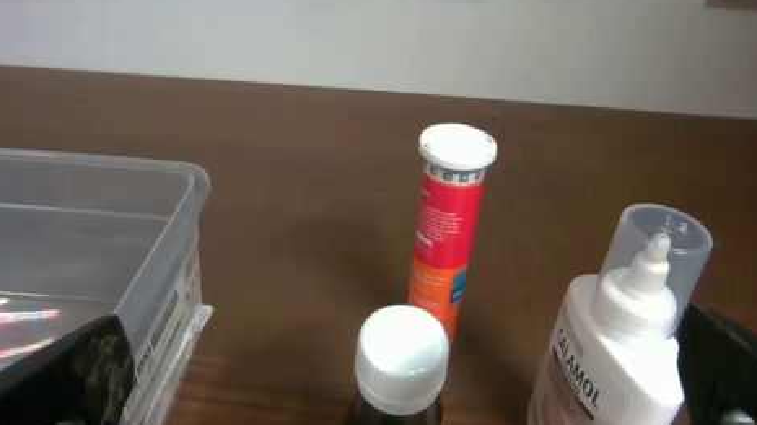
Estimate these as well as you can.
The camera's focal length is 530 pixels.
Which way should the gripper move sideways to bump into the white Calamine lotion bottle at 606,394, right or left, from the camera's view?
A. right B. left
A.
From the camera's perspective, should a hand pushing the white Calamine lotion bottle at 606,394 sideways toward the gripper start on its right or left side?
A. left B. right
B.
